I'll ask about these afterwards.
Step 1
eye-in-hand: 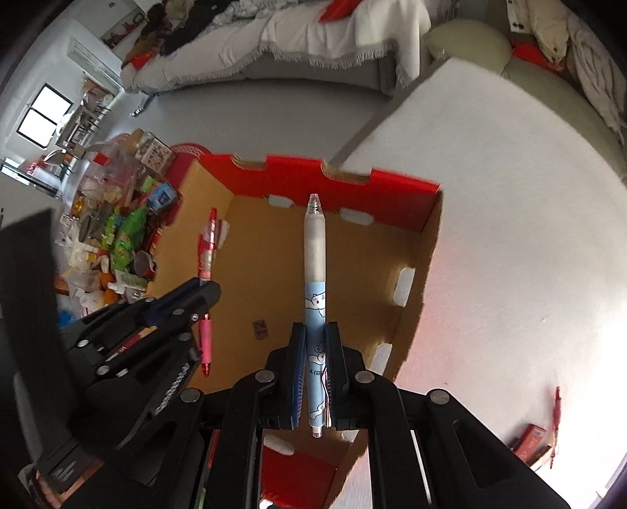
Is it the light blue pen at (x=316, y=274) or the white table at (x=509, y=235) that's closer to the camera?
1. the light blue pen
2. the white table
1. the light blue pen

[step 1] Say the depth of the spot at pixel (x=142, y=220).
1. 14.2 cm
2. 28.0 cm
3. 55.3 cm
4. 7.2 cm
3. 55.3 cm

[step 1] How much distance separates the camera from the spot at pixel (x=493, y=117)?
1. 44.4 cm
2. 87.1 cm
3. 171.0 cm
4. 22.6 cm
4. 22.6 cm

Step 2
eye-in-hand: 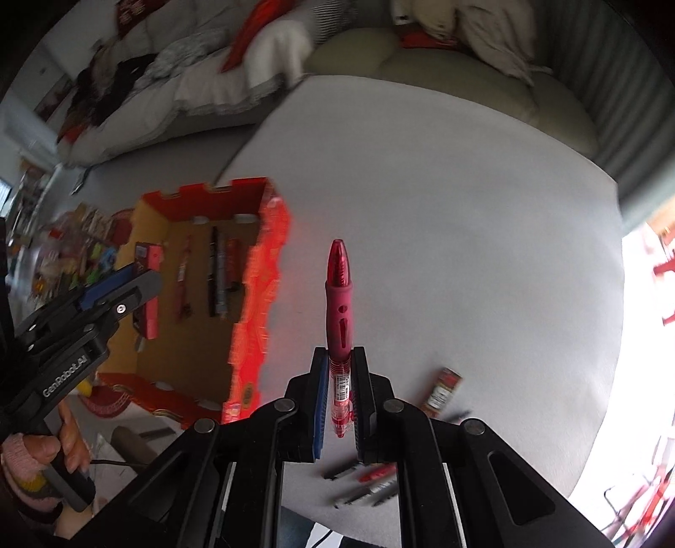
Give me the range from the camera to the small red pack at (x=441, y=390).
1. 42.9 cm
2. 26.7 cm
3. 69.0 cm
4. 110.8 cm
2. 26.7 cm

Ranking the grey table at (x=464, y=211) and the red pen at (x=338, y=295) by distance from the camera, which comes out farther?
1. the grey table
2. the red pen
1. the grey table

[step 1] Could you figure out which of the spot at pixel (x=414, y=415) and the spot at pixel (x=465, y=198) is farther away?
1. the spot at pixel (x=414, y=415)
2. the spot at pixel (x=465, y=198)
2. the spot at pixel (x=465, y=198)

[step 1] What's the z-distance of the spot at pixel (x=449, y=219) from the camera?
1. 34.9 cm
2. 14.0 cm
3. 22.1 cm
3. 22.1 cm

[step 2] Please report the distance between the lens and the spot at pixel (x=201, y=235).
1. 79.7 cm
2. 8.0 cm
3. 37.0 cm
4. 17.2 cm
3. 37.0 cm

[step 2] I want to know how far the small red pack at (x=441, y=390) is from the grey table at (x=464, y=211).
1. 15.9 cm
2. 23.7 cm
2. 23.7 cm

